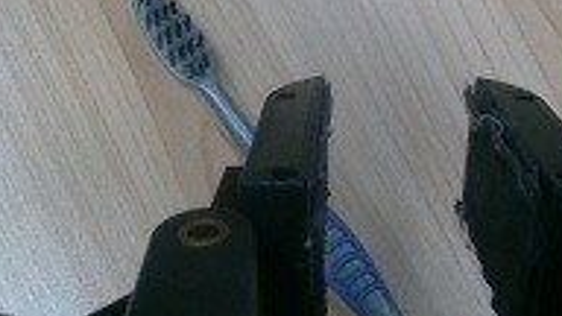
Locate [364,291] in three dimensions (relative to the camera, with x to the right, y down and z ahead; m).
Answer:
(0.022, 0.033, 0.163)

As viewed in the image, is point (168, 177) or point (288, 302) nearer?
point (288, 302)

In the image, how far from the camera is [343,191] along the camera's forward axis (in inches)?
6.94

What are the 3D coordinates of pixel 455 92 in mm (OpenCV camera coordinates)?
(52, -20, 186)

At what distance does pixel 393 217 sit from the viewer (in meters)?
0.177

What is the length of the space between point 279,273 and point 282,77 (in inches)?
4.19

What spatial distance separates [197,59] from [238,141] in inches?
0.95

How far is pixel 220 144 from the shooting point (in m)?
0.173

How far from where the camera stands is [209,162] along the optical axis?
0.172 meters

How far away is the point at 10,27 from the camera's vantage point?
17.1 cm

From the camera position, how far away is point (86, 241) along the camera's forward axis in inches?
6.49

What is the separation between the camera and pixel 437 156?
18.2cm

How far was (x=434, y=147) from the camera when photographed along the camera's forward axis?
18.2cm

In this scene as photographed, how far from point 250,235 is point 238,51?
4.39 inches

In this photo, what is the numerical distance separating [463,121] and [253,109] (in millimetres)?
62

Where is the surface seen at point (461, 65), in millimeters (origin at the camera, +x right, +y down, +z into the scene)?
(55, -28, 188)

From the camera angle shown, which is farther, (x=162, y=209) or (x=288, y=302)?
(x=162, y=209)

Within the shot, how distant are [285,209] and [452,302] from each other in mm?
114

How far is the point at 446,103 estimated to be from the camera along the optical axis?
185 millimetres

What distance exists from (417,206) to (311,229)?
0.347ft

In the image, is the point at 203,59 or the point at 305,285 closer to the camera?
the point at 305,285
